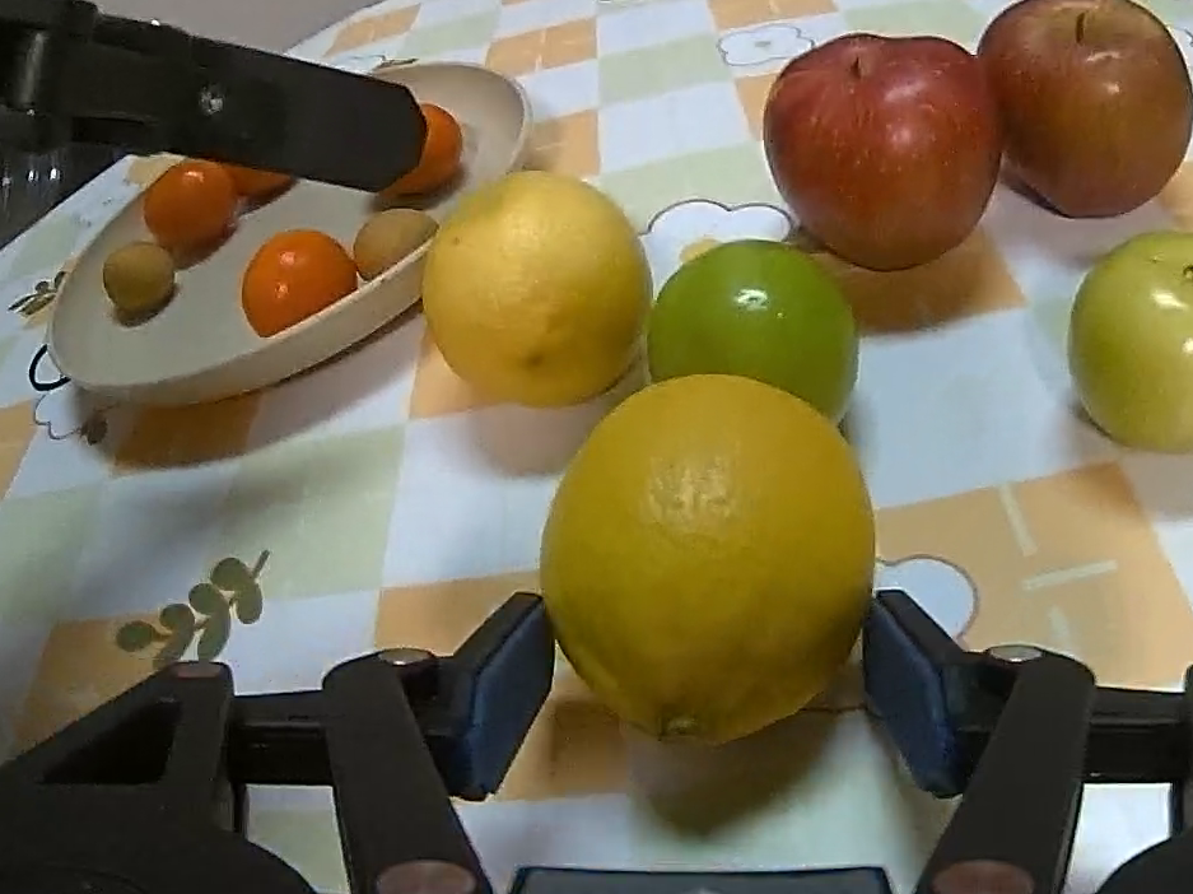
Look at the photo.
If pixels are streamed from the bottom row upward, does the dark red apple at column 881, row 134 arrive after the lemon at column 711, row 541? yes
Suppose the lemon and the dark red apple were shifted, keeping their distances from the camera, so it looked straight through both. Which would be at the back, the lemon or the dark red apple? the dark red apple
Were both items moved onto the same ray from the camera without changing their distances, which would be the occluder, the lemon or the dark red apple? the lemon
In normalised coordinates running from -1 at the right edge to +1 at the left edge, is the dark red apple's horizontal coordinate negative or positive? negative
